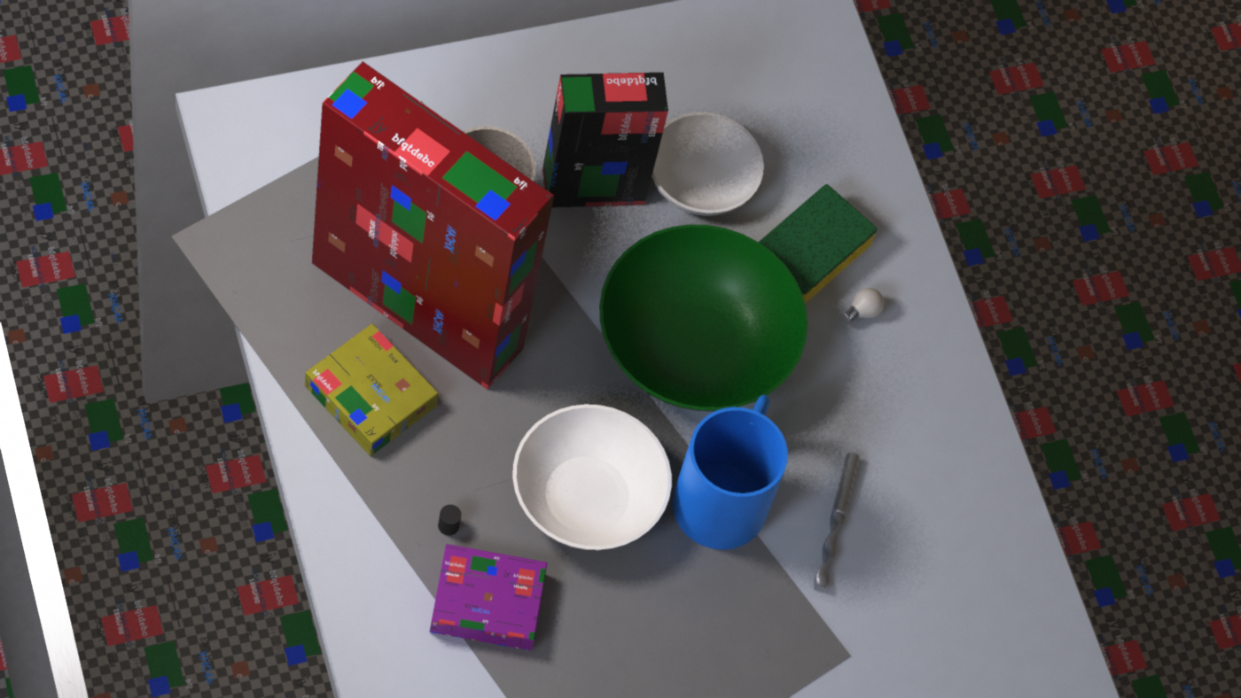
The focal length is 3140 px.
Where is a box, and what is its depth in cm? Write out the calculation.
Location: (427, 224)
Opposite edges: (319, 147), (532, 301)
Span in pixels = √((532 − 319)² + (301 − 147)²) = 263 px
True span ≈ 21.6 cm
Distance from the camera = focal length × true span / span in pixels = 3140 × 21.6 / 263 = 257.9 cm
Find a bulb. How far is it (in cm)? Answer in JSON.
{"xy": [864, 306], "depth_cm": 272.4}
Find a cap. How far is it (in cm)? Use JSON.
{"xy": [449, 520], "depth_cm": 258.2}
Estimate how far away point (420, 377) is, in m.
2.634
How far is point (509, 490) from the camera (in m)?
2.627
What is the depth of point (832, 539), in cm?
263.2
